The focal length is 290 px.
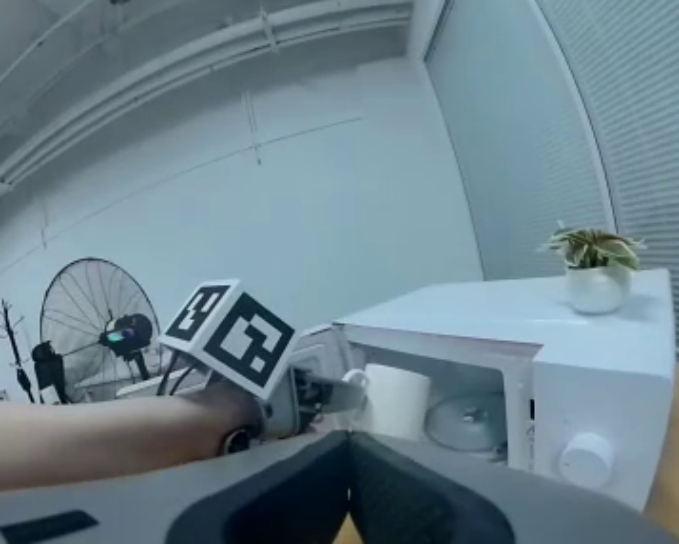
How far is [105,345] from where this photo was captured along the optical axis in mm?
1106

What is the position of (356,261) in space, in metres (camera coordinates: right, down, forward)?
(0.121, -0.075, 2.049)

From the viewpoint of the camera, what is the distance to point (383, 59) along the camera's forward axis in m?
2.07

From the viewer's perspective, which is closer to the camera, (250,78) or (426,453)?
(426,453)

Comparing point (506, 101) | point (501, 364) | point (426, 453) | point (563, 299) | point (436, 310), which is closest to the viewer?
point (426, 453)

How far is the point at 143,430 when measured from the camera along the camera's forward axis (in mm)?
161

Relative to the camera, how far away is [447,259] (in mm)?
1988

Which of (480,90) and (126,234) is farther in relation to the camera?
(126,234)

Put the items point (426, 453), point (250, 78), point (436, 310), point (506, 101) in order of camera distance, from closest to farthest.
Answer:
point (426, 453)
point (436, 310)
point (506, 101)
point (250, 78)

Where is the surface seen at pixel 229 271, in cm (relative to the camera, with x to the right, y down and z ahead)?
(-83.1, -1.2, 210.3)

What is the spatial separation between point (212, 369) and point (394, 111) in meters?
2.34

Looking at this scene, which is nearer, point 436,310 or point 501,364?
point 501,364

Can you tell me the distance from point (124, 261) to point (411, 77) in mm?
2804

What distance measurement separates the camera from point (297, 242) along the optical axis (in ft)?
6.83

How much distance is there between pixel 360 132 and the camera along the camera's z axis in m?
2.07

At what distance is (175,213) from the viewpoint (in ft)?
6.98

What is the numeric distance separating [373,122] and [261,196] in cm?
101.8

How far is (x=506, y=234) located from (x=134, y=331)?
1.90m

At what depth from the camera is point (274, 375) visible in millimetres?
195

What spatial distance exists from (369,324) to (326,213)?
5.729 ft

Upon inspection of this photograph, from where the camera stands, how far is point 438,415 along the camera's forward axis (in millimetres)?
461

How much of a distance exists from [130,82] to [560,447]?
2.67 m

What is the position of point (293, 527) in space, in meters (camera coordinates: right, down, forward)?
(-0.015, 0.078, 0.069)
